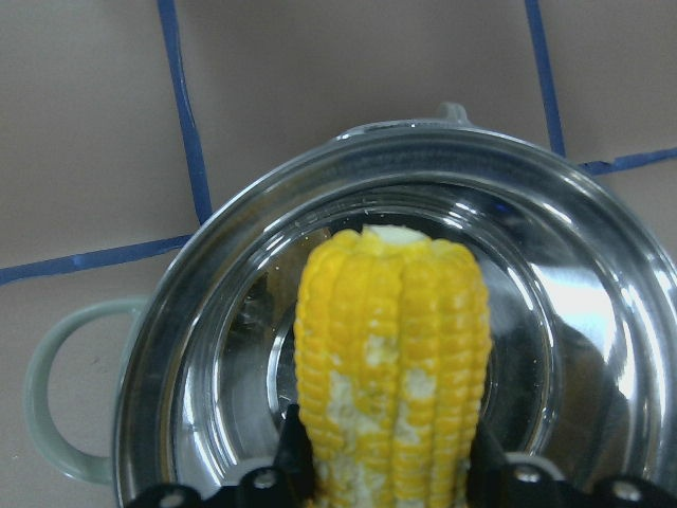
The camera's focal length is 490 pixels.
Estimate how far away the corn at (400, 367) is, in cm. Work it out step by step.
Real size ≈ 5.4 cm
Edge pixels: (296, 367), (486, 367)
Size in pixels = 486 - 296 = 190 px
Distance from the camera = focal length * real size / size in pixels = 490 * 5.4 / 190 = 13.9 cm
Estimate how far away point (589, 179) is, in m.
0.201
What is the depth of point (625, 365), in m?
0.227
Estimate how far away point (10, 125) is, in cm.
29.2
